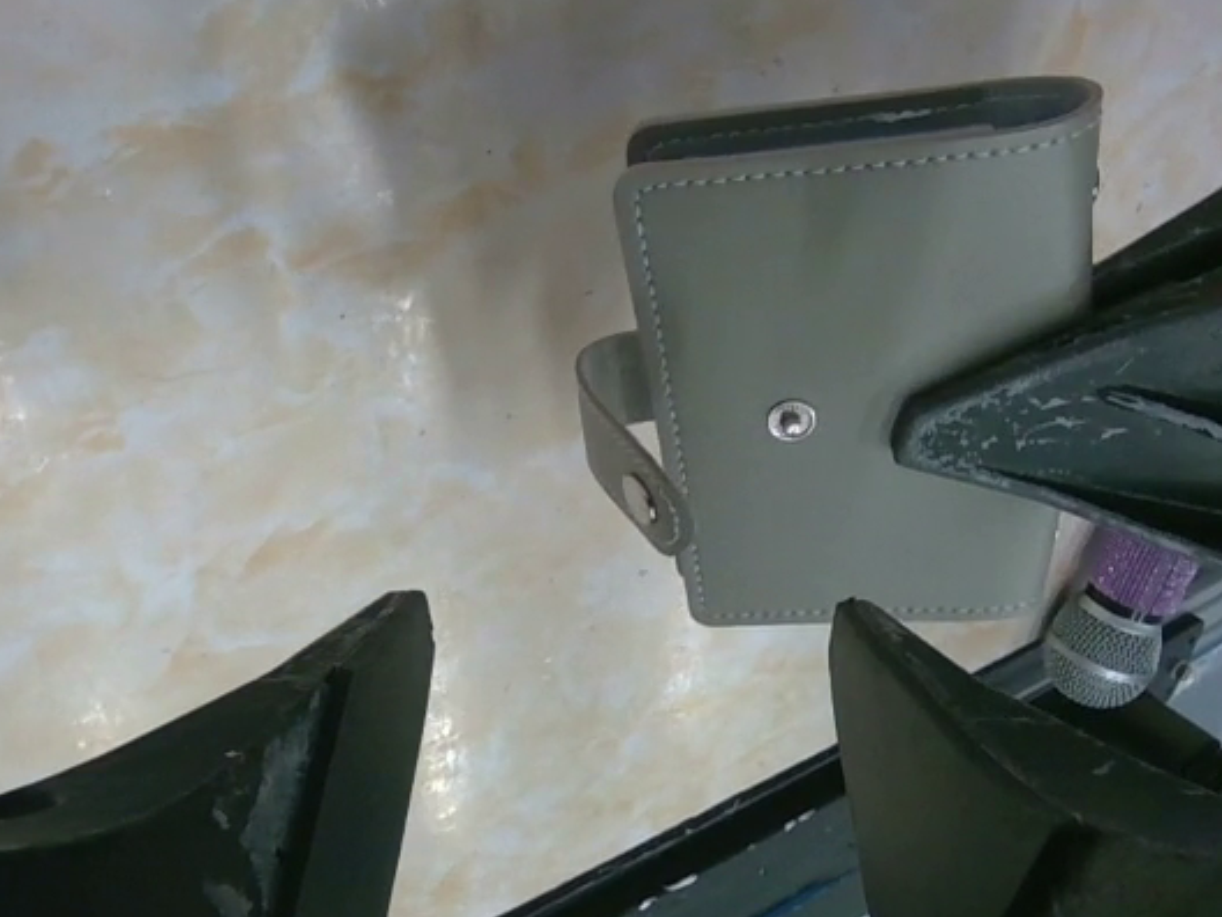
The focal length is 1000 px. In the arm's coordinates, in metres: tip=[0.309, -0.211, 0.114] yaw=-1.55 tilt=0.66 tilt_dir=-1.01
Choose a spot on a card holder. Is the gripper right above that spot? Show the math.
Card holder: at (855, 235)
Going straight down, the gripper lands at: (368, 385)
Error right in the image ≈ 0.053 m
Error up in the image ≈ 0.048 m
Image right, in the arm's axes = (cos(yaw), sin(yaw)) = (cos(-1.55), sin(-1.55)) = (0.021, -1.000)
Image up, in the arm's axes = (-sin(yaw), cos(yaw)) = (1.000, 0.021)
Move = error right * image right + error up * image up = 0.053 * (0.021, -1.000) + 0.048 * (1.000, 0.021) = (0.049, -0.052) m
Goal = tip + move = (0.309, -0.211) + (0.049, -0.052) = (0.358, -0.263) m
Distance to move = sqrt(0.049^2 + (-0.052)^2) = 0.071 m
Lined up (within 0.02 m)? 0.071 >= 0.02, so no
